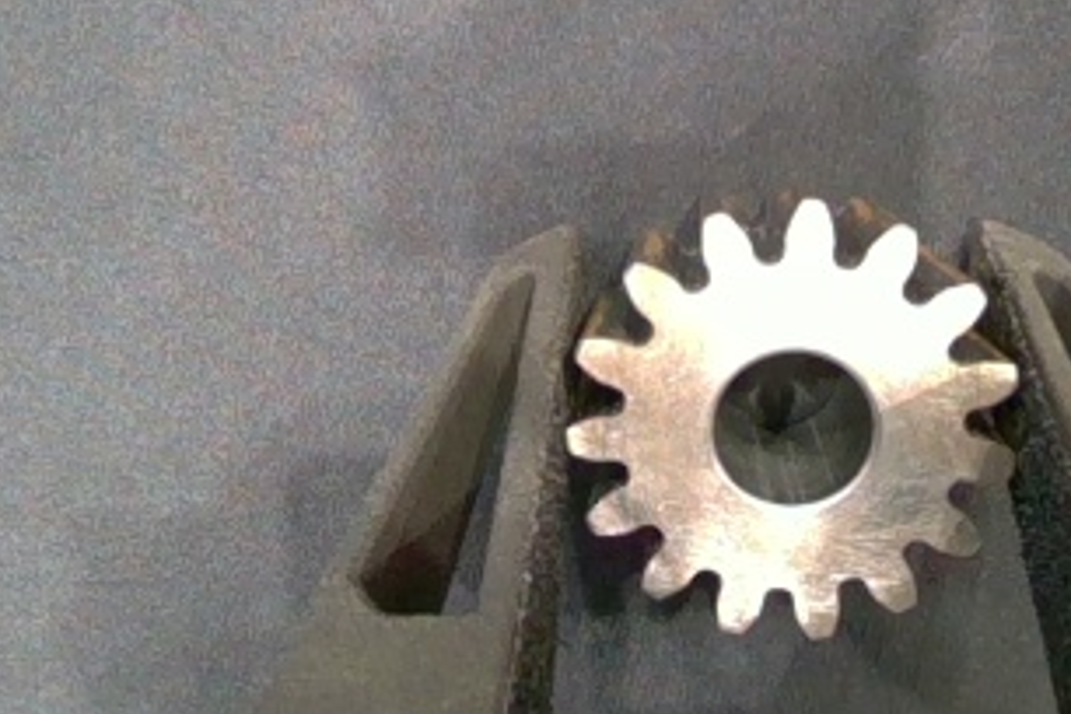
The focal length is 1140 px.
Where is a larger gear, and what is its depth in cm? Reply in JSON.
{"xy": [785, 435], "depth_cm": 11.4}
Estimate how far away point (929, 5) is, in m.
0.120
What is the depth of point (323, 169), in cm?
12.5
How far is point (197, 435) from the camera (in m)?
0.131
